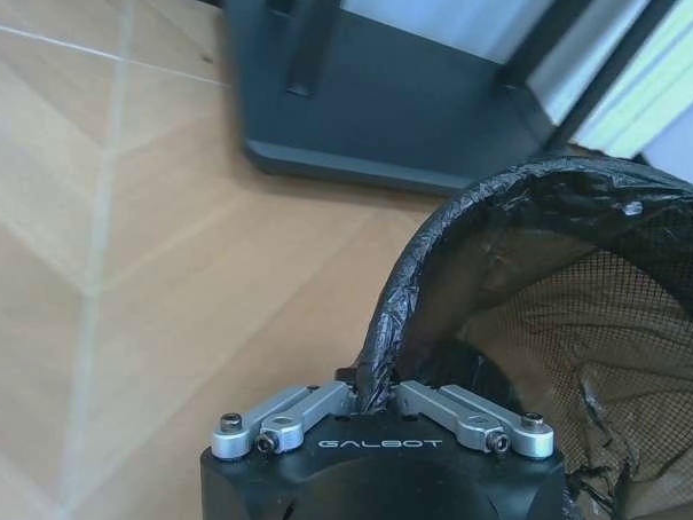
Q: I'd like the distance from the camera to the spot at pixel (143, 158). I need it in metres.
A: Its depth is about 0.569 m.
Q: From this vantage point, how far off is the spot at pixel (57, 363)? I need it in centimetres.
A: Roughly 39.9 cm.
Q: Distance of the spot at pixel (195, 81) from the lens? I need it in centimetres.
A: Close to 69.1 cm.
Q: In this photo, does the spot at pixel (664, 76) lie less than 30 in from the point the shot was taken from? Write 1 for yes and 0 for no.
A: 0
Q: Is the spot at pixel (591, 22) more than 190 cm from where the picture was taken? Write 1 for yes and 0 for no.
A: 0
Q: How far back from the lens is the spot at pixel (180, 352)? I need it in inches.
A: The camera is 17.8 in from the spot at pixel (180, 352).
